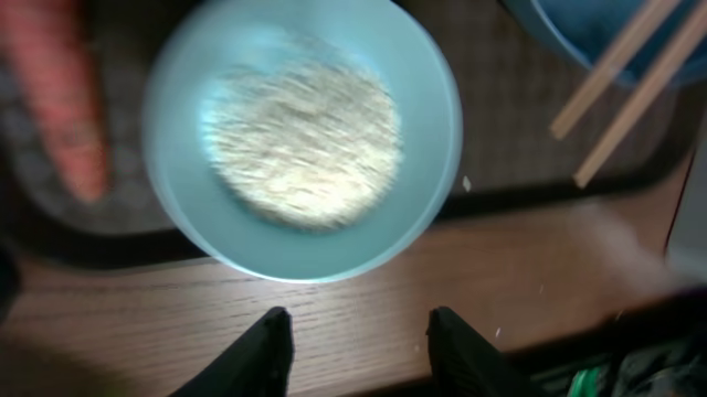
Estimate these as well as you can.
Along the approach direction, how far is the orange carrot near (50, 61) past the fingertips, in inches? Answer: 2.8 in.
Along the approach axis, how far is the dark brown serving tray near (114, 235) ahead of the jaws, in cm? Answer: 7.5 cm.
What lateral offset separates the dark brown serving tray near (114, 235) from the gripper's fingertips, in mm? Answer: Left 116 mm.
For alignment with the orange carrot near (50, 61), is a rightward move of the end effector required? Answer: No.
